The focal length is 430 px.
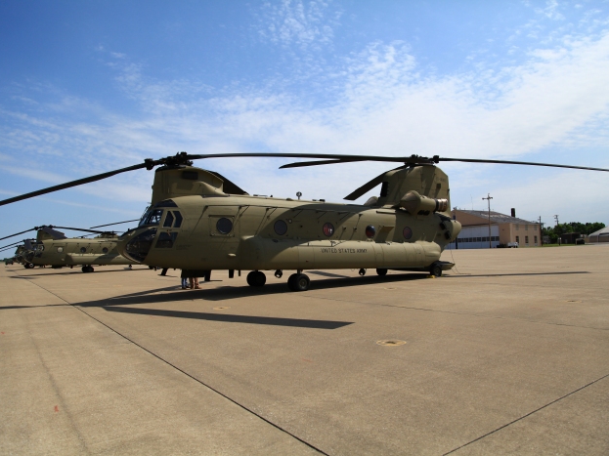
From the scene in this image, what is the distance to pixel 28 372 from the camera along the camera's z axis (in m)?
5.35

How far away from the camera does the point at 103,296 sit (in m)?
14.2

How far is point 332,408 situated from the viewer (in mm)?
3905

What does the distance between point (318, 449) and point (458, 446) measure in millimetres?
1027

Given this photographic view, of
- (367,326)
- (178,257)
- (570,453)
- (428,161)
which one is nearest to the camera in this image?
(570,453)

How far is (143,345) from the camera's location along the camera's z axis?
666 cm

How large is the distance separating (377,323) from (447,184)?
42.5 ft

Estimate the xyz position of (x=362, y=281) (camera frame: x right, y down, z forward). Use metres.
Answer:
(2.33, 2.18, 17.28)

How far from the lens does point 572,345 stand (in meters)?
5.72

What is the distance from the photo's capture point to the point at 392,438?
3.27m

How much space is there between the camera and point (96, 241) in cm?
3251

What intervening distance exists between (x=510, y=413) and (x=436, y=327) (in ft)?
11.8

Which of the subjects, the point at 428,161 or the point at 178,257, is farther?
the point at 428,161

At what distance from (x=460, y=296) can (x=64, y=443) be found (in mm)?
9682

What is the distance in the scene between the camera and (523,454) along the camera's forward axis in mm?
2973

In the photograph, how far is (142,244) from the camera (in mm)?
12184

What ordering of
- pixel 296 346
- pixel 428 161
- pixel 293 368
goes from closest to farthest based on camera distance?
pixel 293 368, pixel 296 346, pixel 428 161

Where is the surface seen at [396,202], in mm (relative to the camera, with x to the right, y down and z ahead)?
(3891, -1073, 18077)

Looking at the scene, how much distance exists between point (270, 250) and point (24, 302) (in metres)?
7.63

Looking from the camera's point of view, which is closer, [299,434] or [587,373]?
[299,434]

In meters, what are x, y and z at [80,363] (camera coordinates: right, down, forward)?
(-2.95, 1.79, 5.68)

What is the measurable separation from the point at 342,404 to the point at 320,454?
951 millimetres

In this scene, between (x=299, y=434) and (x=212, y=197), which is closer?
(x=299, y=434)
